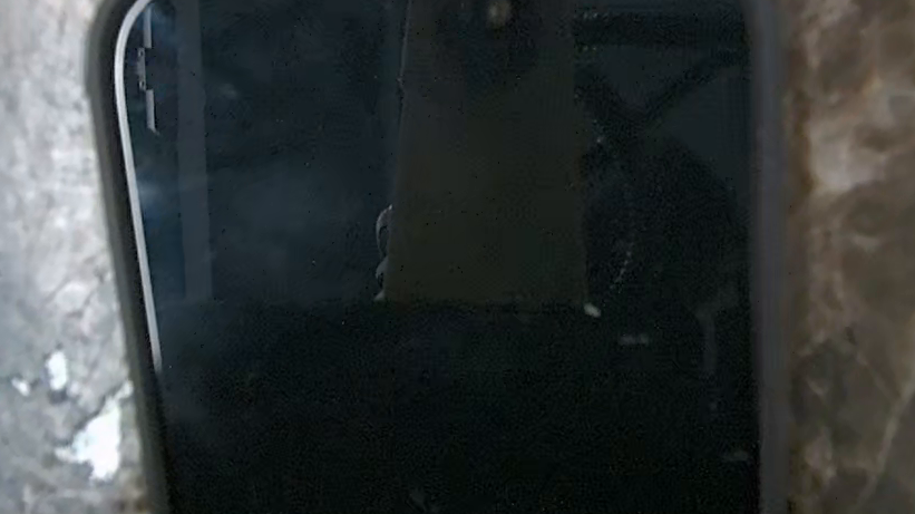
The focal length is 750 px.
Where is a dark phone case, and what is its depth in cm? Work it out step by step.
Position in the image: (771, 207)
Edges: (133, 385), (788, 375)
Apparent size = √((788 − 133)² + (385 − 375)²) = 655 px
Actual size ≈ 7.9 cm
Distance = focal length × actual size / apparent size = 750 × 7.9 / 655 = 9.0 cm
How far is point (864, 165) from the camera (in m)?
0.092
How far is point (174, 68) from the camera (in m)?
0.083
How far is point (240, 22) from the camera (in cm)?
8.2
